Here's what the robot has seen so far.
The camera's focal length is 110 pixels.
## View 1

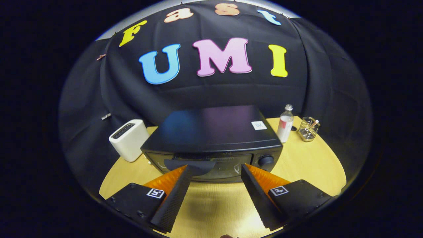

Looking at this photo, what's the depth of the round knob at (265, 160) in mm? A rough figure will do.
197mm
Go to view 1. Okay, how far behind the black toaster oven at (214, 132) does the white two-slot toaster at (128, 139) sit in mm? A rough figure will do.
114mm
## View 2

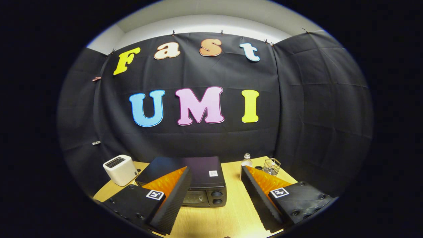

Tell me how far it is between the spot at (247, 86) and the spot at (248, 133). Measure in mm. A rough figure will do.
468mm
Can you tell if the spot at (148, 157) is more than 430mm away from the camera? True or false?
true
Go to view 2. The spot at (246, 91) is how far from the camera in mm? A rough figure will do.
893mm
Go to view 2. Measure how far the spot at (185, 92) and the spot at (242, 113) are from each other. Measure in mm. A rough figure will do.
508mm
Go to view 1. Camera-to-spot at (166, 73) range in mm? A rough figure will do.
603mm
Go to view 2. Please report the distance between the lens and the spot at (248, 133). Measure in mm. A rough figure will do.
910mm
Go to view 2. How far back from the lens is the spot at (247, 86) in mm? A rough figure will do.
896mm
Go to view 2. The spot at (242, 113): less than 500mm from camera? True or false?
false
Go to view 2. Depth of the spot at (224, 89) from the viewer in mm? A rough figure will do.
865mm
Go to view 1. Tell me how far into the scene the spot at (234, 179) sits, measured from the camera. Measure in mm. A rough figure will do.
268mm
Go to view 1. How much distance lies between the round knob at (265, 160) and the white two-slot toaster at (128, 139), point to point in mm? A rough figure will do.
519mm
